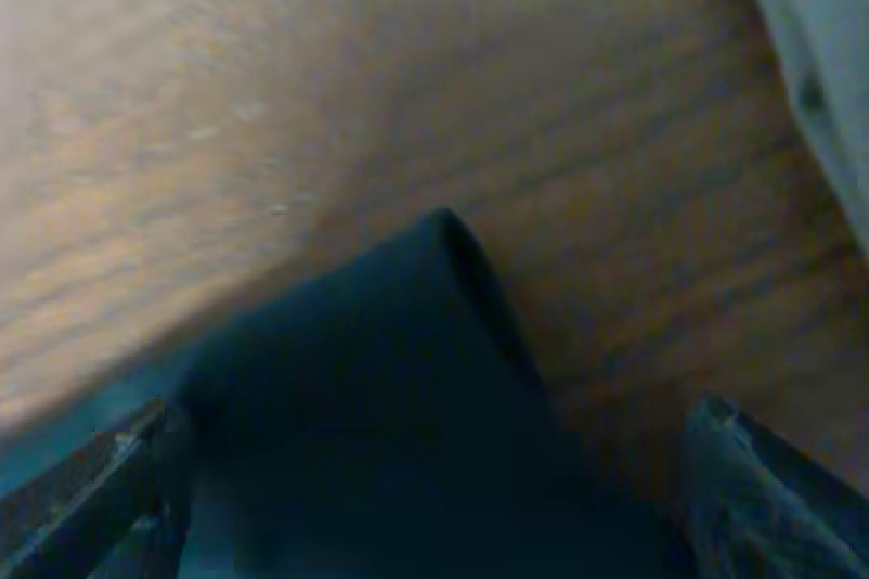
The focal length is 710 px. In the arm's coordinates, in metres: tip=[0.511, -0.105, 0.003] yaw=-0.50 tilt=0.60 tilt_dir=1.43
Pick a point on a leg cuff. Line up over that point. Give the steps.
Leg cuff: pixel (378, 374)
Going straight down, the gripper lands at: (451, 435)
Offset right in the image ≈ -0.011 m
Offset up in the image ≈ 0.009 m
Image right, in the arm's axes = (cos(yaw), sin(yaw)) = (cos(-0.50), sin(-0.50)) = (0.878, -0.479)
Image up, in the arm's axes = (-sin(yaw), cos(yaw)) = (0.479, 0.878)
Move = offset right × image right + offset up × image up = -0.011 × (0.878, -0.479) + 0.009 × (0.479, 0.878) = (-0.005, 0.013) m
Goal = tip + move = (0.511, -0.105) + (-0.005, 0.013) = (0.506, -0.092) m
Length of the move = √((-0.005)² + 0.013²) = 0.014 m
Lined up to begin with (within 0.02 m)? 0.014 < 0.02, so yes
